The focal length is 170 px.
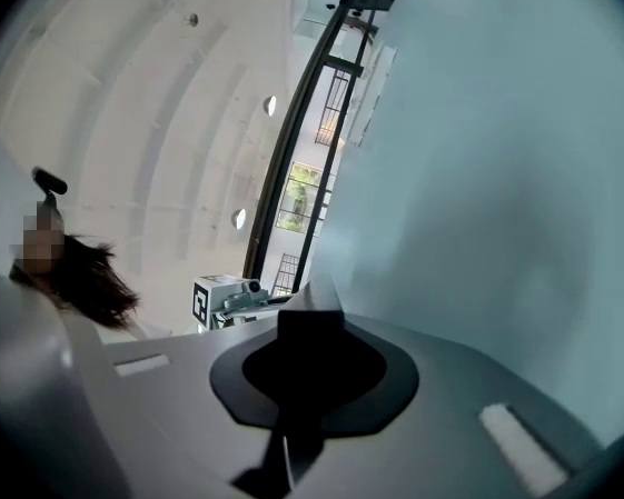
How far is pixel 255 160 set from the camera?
5722mm

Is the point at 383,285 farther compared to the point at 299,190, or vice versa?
the point at 299,190

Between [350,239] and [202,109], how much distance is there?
443.8 centimetres

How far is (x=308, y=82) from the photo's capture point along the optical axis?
0.525m

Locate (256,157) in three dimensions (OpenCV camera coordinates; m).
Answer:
(-2.183, -3.486, 5.671)

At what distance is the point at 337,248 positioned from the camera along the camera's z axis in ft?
1.135

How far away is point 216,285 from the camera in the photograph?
211 mm

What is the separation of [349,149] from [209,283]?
477mm

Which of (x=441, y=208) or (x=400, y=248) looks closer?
(x=441, y=208)

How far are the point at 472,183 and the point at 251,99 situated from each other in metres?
6.278

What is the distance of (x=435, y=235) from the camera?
104 millimetres

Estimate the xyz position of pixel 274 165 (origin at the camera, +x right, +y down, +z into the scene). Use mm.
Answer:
(-153, -331, 602)

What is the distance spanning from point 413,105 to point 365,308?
0.256m

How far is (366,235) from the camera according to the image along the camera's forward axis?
0.223 metres

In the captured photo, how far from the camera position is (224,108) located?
3073 mm

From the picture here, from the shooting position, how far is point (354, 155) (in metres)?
0.373

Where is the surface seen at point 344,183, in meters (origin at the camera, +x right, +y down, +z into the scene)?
(0.085, -0.173, 0.414)

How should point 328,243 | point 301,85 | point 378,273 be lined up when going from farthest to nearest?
point 301,85 → point 328,243 → point 378,273

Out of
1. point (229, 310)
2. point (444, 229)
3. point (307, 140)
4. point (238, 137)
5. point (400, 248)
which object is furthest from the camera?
point (307, 140)

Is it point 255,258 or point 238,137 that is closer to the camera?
point 255,258

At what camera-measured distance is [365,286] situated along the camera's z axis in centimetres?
19.6

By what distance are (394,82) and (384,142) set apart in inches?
5.35

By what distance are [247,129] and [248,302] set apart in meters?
6.060
